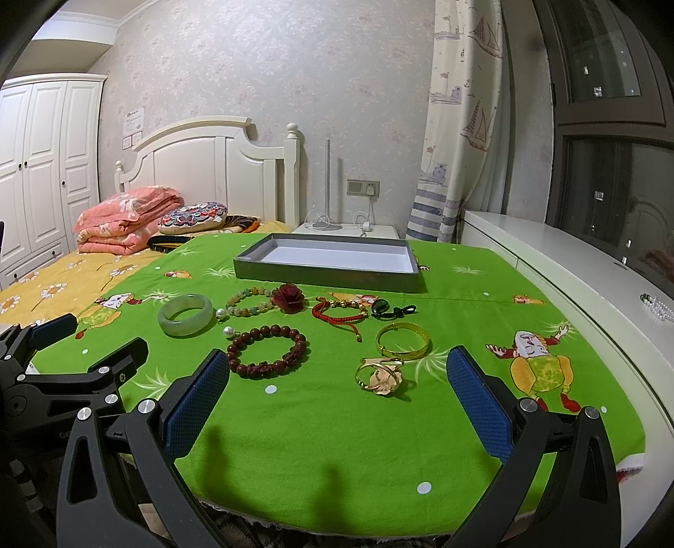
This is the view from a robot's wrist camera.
[request] For this image, determine the depth of the green-clothed desk located at <337, 443>. I need it in mm.
[reply] 164 millimeters
[request] What's the range from the camera to point <465, 318>, in mm?
[reply] 314 millimeters
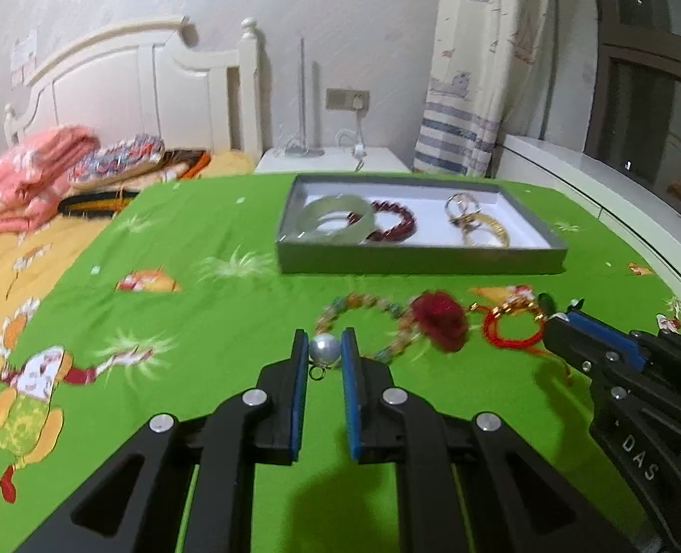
[request] For this image, determine the depth of the green sheet located at <207, 246>. I need it in mm.
[reply] 286 millimeters
[request] What's the range from the camera to the curtain located at <480, 63>, in mm?
[reply] 716 millimeters
